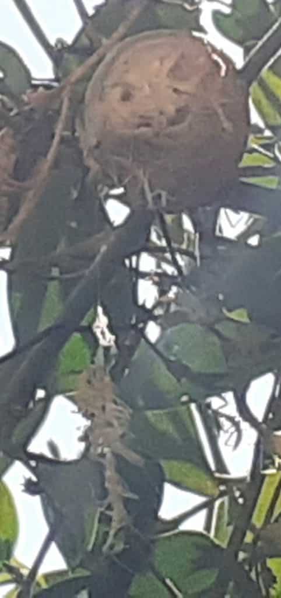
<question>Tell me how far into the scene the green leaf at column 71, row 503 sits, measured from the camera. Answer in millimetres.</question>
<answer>1455 millimetres.</answer>
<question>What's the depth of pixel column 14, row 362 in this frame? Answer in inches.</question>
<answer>55.1 inches.</answer>
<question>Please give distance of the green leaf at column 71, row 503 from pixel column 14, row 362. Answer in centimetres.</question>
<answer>11.7 centimetres.</answer>
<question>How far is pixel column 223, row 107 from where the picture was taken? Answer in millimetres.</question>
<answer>1344 millimetres.</answer>
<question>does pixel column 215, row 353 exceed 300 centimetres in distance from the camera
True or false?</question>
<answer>False.</answer>
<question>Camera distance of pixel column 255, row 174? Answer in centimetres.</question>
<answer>140.9 centimetres.</answer>
